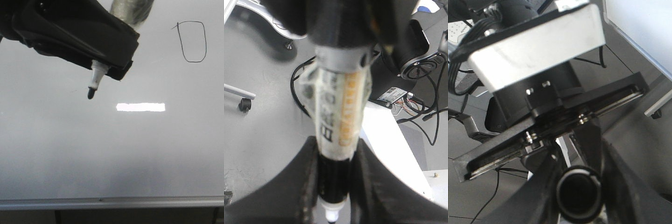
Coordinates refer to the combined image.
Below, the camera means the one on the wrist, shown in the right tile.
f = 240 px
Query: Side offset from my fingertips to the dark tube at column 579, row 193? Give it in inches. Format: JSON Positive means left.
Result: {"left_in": 0.1}
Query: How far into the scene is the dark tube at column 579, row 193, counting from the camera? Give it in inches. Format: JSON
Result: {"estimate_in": 3.7}
